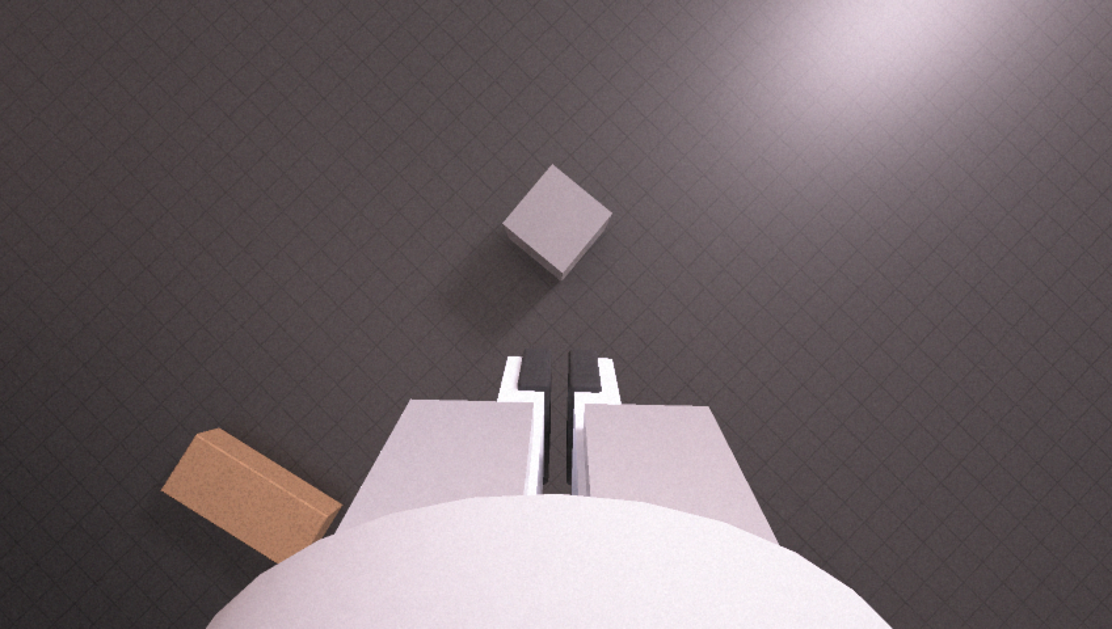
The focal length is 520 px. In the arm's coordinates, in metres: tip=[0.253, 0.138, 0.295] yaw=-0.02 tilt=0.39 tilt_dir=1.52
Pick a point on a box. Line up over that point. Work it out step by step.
Box: pixel (249, 495)
Spot straight below the gripper: (555, 355)
Error right in the picture ≈ -0.173 m
Error up in the picture ≈ -0.082 m
Picture right, in the arm's axes = (cos(yaw), sin(yaw)) = (cos(-0.02), sin(-0.02)) = (1.000, -0.020)
Picture up, in the arm's axes = (-sin(yaw), cos(yaw)) = (0.020, 1.000)
Move = error right * picture right + error up * picture up = -0.173 * (1.000, -0.020) + (-0.082) * (0.020, 1.000) = (-0.175, -0.079) m
New position = tip + move = (0.253, 0.138) + (-0.175, -0.079) = (0.078, 0.059) m
Distance to move = sqrt((-0.175)^2 + (-0.079)^2) = 0.192 m
Lined up to begin with (within 0.02 m)? 0.192 >= 0.02, so no
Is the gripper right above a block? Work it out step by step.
Block: pixel (556, 222)
Spot straight below the gripper: (555, 355)
Error right in the picture ≈ -0.001 m
Error up in the picture ≈ 0.075 m
Picture right, in the arm's axes = (cos(yaw), sin(yaw)) = (cos(-0.02), sin(-0.02)) = (1.000, -0.020)
Picture up, in the arm's axes = (-sin(yaw), cos(yaw)) = (0.020, 1.000)
Move = error right * picture right + error up * picture up = -0.001 * (1.000, -0.020) + 0.075 * (0.020, 1.000) = (0.001, 0.075) m
New position = tip + move = (0.253, 0.138) + (0.001, 0.075) = (0.254, 0.213) m
Distance to move = sqrt(0.001^2 + 0.075^2) = 0.075 m
Lined up (within 0.02 m)? 0.075 >= 0.02, so no
